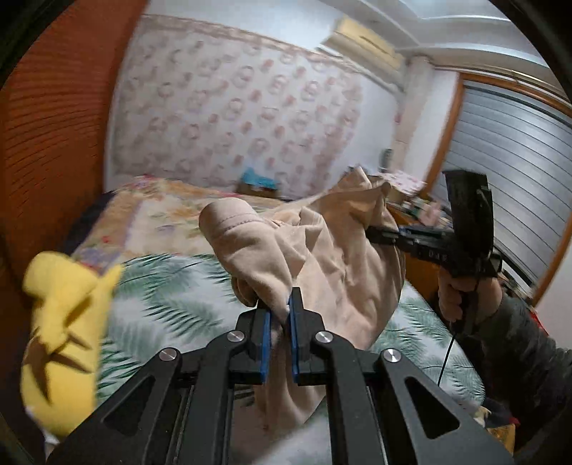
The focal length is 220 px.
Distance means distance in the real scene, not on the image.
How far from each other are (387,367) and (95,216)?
101.1 cm

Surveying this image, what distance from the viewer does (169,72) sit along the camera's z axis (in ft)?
4.182

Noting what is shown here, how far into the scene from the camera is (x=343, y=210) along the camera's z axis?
217 mm

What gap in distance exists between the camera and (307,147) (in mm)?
2023

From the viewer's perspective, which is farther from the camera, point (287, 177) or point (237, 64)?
point (287, 177)

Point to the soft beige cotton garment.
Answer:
[333, 258]

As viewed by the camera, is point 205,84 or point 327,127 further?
point 327,127

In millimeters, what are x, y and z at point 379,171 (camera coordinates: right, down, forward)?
(1134, -788, 2268)

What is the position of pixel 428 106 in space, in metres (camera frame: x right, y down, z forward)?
(1.532, -1.389, 1.582)

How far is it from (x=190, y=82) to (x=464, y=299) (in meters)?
2.097

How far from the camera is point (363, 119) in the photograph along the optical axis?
6.459 ft

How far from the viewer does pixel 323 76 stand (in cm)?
164.1

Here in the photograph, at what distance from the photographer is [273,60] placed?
1.472 meters

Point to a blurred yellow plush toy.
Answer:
(64,322)

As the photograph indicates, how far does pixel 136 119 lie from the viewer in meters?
1.408

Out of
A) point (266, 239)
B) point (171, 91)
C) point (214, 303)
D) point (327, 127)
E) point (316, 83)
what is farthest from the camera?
point (327, 127)

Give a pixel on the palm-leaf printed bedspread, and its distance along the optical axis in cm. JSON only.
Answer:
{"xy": [172, 304], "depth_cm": 28.3}

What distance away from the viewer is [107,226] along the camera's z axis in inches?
25.20

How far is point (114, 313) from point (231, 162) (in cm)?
189.9

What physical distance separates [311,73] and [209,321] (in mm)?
2156
